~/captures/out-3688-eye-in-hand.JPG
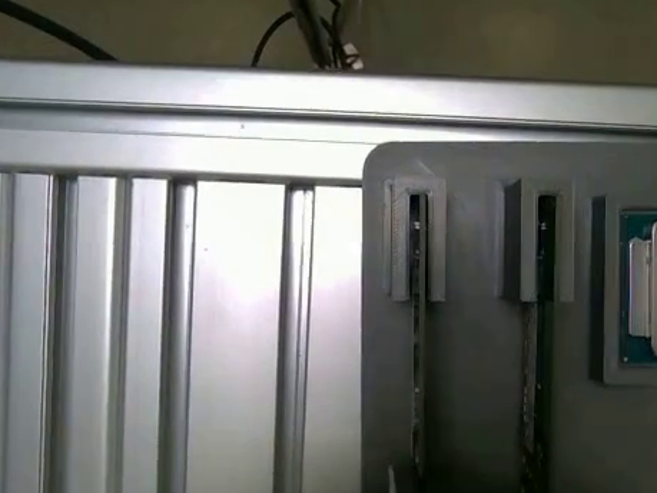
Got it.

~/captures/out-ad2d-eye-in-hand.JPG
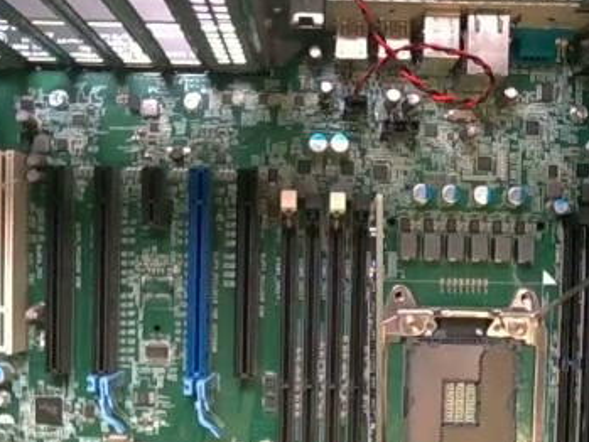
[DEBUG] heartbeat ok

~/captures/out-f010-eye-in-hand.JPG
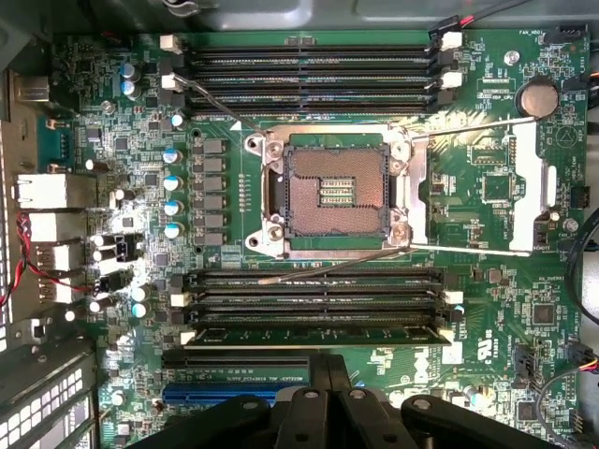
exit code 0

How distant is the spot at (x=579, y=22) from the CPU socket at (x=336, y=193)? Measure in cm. It's about 16.1 cm.
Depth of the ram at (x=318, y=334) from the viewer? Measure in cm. The ram at (x=318, y=334) sits about 20.0 cm away.
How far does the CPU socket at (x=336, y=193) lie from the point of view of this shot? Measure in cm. Close to 21.0 cm.
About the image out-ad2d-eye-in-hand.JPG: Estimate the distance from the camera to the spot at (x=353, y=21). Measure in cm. Depth: 28.1 cm.
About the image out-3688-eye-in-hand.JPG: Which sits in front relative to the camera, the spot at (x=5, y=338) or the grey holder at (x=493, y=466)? The grey holder at (x=493, y=466) is closer.
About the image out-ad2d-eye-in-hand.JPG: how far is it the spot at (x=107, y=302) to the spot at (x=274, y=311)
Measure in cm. I'd say 7.3 cm.
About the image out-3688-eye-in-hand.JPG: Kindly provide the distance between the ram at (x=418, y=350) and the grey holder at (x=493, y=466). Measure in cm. Roughly 4.9 cm in a straight line.
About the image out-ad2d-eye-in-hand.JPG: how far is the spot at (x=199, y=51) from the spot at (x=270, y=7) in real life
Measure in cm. ~3.3 cm
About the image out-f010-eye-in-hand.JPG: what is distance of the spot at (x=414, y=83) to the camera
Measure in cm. It's 20.4 cm away.
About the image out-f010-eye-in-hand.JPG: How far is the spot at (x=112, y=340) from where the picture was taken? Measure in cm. I'd say 21.7 cm.
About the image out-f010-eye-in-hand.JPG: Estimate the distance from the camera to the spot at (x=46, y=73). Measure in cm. Somewhere near 20.3 cm.
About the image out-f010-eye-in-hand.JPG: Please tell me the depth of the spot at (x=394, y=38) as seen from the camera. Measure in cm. Its depth is about 20.4 cm.
